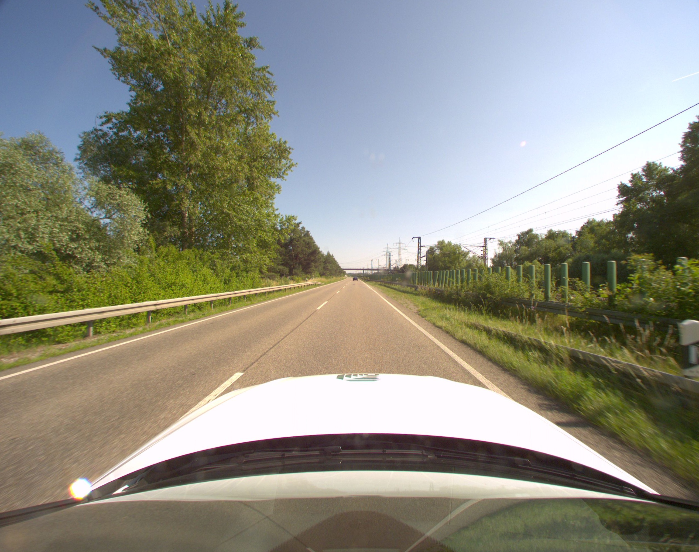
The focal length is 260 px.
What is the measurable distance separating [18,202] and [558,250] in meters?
77.8

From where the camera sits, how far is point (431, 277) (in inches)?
815

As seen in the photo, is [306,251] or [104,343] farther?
[306,251]

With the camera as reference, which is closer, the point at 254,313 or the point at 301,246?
the point at 254,313

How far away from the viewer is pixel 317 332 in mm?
7158

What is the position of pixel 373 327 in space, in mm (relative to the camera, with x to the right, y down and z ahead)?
(574, 1535, 7741)

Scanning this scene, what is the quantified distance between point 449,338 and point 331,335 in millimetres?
2896

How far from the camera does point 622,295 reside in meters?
6.59

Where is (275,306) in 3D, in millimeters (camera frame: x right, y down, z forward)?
(-4211, 1675, 14014)

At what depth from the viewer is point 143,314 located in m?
8.77

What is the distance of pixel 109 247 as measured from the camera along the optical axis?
572 inches

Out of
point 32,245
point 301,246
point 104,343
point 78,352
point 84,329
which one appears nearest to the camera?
point 78,352

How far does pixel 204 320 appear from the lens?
9.60 meters

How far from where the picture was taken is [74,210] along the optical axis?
41.7 feet

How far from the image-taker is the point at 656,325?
212 inches

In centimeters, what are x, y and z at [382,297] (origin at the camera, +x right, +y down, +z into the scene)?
(202, 163, 1862)

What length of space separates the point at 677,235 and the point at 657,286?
169 ft

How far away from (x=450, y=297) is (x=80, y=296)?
602 inches

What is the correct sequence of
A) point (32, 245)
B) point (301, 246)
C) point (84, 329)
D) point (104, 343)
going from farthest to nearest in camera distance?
point (301, 246), point (32, 245), point (84, 329), point (104, 343)

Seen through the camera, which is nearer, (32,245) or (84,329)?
(84,329)

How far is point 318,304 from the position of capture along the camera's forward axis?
579 inches

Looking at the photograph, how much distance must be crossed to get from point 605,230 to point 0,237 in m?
79.0

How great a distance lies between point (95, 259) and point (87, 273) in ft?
22.1
